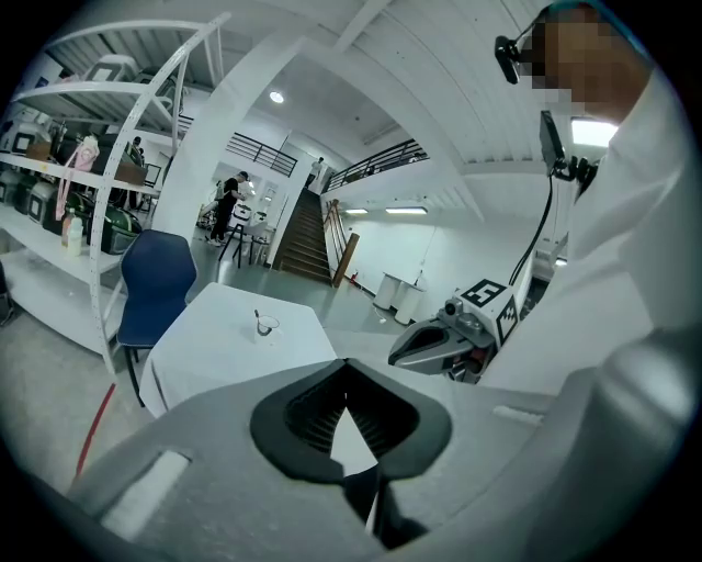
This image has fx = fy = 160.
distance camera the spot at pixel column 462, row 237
It's 284 cm away.
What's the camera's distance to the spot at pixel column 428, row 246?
Looks like 341 cm.
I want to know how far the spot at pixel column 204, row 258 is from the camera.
It's 208 cm away.
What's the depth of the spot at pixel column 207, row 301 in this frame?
It's roughly 61 cm from the lens.
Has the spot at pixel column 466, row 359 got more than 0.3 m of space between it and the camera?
no
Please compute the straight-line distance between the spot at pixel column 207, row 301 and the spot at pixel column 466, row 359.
Just about 90 cm.
